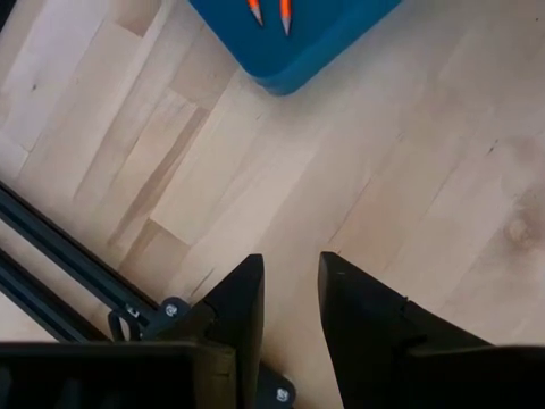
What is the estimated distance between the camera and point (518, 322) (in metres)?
0.270

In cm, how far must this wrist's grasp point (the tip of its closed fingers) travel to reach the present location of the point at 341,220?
19.0

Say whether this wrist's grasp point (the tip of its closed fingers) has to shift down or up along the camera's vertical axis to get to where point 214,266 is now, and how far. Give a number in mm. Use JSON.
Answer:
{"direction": "down", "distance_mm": 33}

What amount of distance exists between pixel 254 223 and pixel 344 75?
138mm

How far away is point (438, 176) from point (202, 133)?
0.627 ft

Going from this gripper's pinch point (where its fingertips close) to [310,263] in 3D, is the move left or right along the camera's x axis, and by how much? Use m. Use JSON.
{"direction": "right", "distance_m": 0.027}

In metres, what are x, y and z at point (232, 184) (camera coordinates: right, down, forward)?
(-0.035, -0.017, 0.309)

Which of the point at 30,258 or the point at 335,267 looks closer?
the point at 335,267

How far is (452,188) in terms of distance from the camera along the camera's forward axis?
280mm

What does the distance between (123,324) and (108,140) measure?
167 mm

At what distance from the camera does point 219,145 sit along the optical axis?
31.1cm

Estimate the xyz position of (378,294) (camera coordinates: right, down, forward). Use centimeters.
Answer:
(2.2, 1.9, 7.8)

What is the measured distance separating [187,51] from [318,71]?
0.386ft

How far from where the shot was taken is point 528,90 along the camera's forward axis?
27.3 cm

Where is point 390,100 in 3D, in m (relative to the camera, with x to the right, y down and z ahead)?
(0.090, -0.080, 0.289)

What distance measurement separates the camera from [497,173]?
0.902 feet

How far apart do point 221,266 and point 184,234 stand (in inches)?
1.69

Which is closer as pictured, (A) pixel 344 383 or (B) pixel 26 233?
(A) pixel 344 383

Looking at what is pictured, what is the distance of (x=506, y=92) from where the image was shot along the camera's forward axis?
0.275m

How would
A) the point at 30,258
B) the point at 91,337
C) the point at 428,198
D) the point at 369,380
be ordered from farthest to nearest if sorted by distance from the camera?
1. the point at 30,258
2. the point at 91,337
3. the point at 428,198
4. the point at 369,380

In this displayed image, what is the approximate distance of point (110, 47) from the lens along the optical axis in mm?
332

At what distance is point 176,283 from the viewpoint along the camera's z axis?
0.314 m

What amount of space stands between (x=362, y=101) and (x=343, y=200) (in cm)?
7.9

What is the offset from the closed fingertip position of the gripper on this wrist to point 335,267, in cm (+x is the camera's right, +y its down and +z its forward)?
(1.3, -0.4, -1.4)

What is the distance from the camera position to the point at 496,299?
10.74 inches

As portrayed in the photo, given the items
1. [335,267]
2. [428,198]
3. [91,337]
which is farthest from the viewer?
[91,337]

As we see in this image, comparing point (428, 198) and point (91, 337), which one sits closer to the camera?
point (428, 198)
